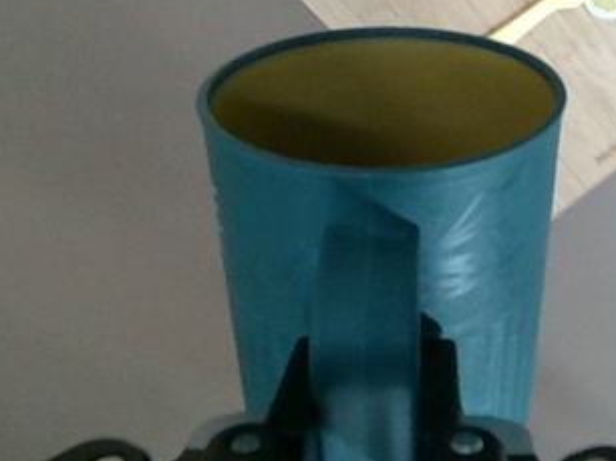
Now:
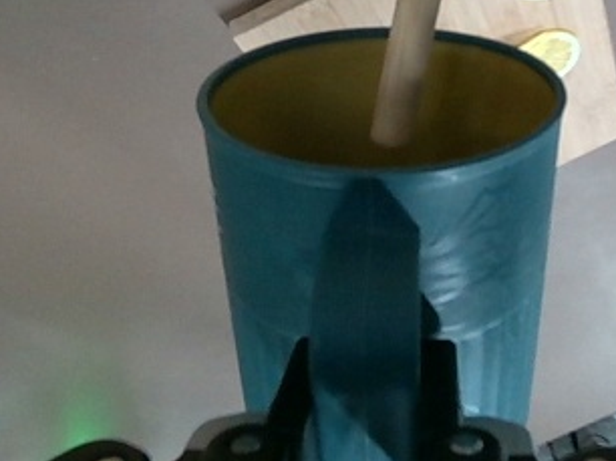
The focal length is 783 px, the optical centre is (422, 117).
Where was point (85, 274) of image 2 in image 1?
[224, 304]
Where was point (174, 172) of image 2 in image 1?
hidden
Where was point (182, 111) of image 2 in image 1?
hidden
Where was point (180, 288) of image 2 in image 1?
hidden
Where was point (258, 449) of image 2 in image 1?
on the gripper
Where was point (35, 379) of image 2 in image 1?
hidden
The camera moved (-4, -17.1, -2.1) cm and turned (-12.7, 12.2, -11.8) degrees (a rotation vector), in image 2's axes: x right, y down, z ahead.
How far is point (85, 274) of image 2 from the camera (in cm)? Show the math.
Match in image 1: (224, 304)
Lens distortion: small
Corrected for the turn = (224, 304) rotated by (12.7, -12.2, 11.8) degrees = (22, 71)
Shift in y = 71 - 274 = -203 px
Pixels from centre = 71 - 117 = -46 px
Depth = (focal length * move down - pixels from centre * move ahead) / shift = (783 * (-17.1) - (-46) * (-2.1)) / (-203) = (-13389.3 - 96.6) / (-203) = -13485.9 / (-203) = 66.4 cm
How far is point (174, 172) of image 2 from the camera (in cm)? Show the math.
Match in image 1: hidden, so can't triangulate
Depth by eye: about 59.4 cm
